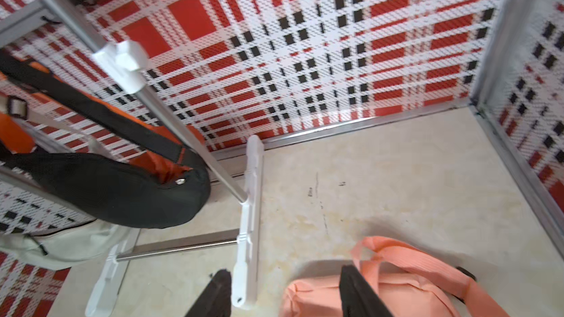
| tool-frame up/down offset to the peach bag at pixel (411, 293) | down 244 millimetres |
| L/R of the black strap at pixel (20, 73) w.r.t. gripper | left |
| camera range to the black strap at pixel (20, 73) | 260 millimetres |
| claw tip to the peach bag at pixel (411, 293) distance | 355 millimetres |
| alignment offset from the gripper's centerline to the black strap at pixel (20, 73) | left 303 millimetres and up 53 millimetres |
